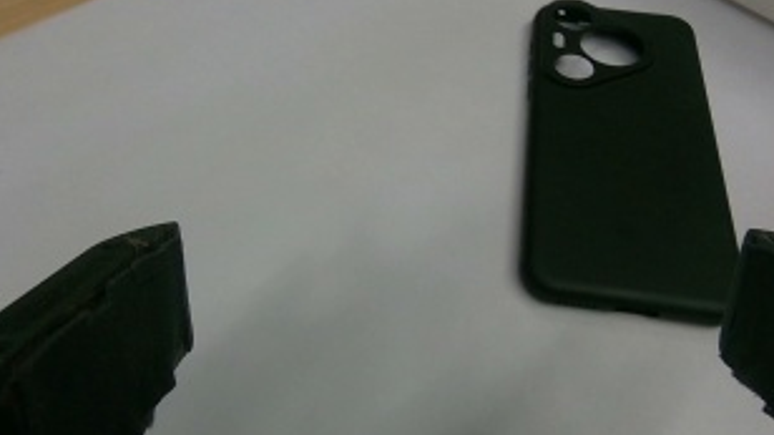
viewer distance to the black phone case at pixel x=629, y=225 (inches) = 8
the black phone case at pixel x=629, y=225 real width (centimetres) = 8
